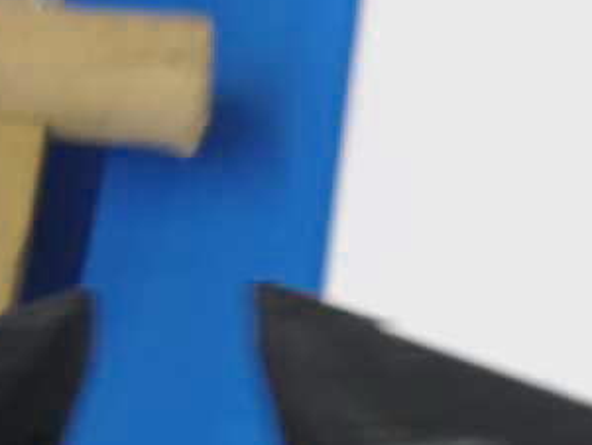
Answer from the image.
| camera range to point (343,292) | 383 millimeters |
| camera proximity point (172,432) vs point (235,117) | point (172,432) |
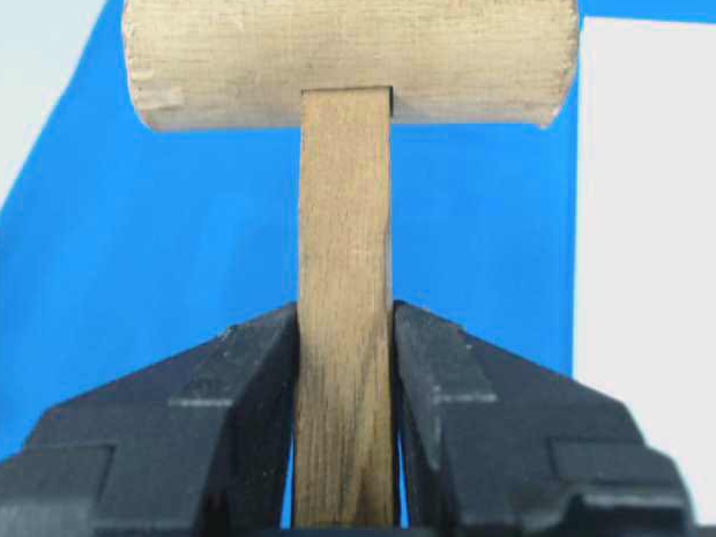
| camera range to point (673,312) | 336 millimeters |
| camera proximity point (557,319) vs point (437,142) | point (557,319) |
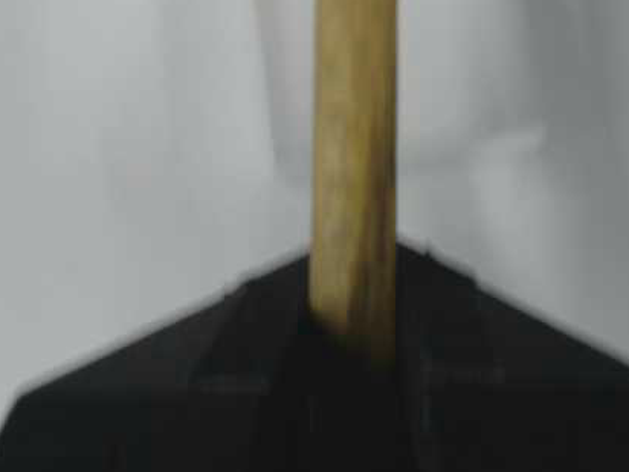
| camera range to point (426,159) | 220 millimeters |
